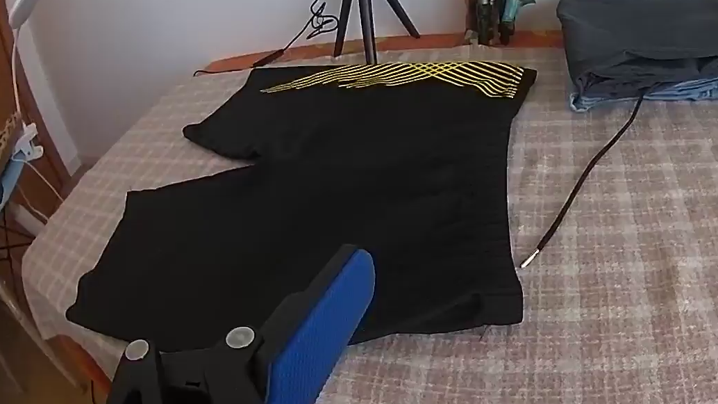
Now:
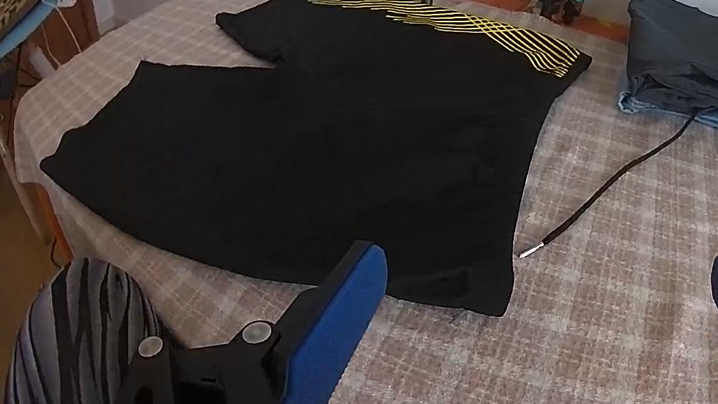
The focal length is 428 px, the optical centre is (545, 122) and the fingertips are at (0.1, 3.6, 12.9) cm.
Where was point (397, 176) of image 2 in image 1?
[392, 229]
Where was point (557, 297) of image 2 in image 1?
[564, 292]
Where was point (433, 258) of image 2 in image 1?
[442, 289]
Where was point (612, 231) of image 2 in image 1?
[596, 222]
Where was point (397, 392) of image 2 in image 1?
out of view
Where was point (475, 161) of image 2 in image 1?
[455, 196]
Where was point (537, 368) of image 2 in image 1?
[565, 357]
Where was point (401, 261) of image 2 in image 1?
[413, 298]
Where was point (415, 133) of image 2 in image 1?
[397, 187]
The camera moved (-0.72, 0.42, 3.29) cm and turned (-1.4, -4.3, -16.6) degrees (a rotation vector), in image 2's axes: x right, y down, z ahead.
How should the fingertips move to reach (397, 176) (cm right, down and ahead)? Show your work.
Match in image 1: (392, 229)
Lens distortion: too large to triangulate
Estimated depth ≈ 31.0 cm
Right of the camera ≈ -11.2 cm
Down from the camera ≈ 4.1 cm
From the fingertips = (right, down, depth) − fingertips = (-11.2, 4.1, 31.0) − (0.1, 3.6, 12.9) = (-11.3, 0.5, 18.1) cm
Between the fingers? no
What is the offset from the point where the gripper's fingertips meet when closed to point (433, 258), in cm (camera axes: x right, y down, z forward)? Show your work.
Match in image 1: (442, 289)
Lens distortion: too large to triangulate
Estimated depth ≈ 24.7 cm
Right of the camera ≈ -6.9 cm
Down from the camera ≈ 8.4 cm
From the fingertips = (right, down, depth) − fingertips = (-6.9, 8.4, 24.7) − (0.1, 3.6, 12.9) = (-7.0, 4.8, 11.8) cm
Between the fingers? no
